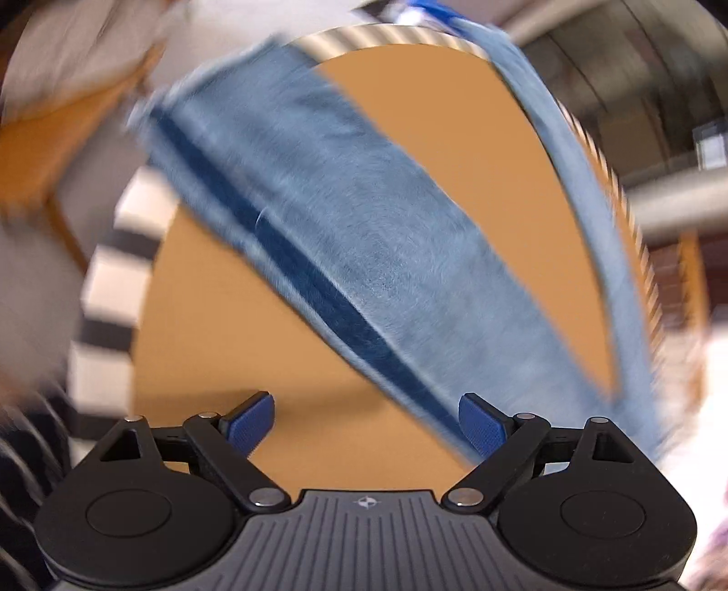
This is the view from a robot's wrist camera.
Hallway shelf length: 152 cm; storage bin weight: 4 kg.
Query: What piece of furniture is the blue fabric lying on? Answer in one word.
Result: table
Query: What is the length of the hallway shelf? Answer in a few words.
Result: 152 cm
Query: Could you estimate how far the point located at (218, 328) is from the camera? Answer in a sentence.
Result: That's 15.2 centimetres.
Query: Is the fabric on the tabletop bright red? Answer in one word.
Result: no
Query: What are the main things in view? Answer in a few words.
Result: denim cloth, round table, gripper, wooden chair
